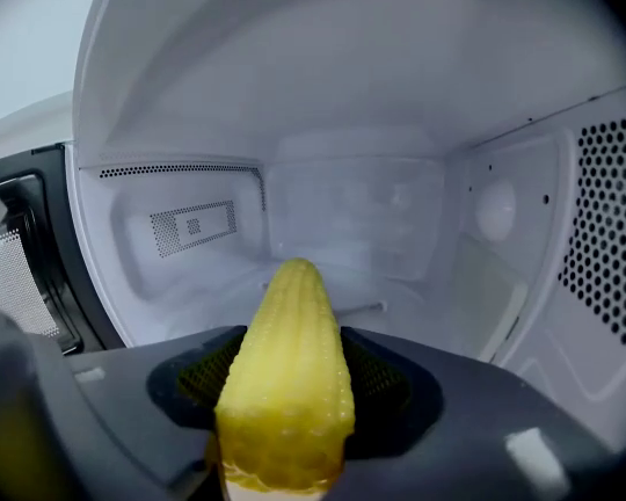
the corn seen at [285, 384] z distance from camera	0.059 m
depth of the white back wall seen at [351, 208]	0.264 m
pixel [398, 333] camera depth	0.163 m
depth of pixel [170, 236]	0.180 m
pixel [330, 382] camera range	0.063 m
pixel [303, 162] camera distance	0.254 m
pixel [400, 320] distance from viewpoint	0.179 m
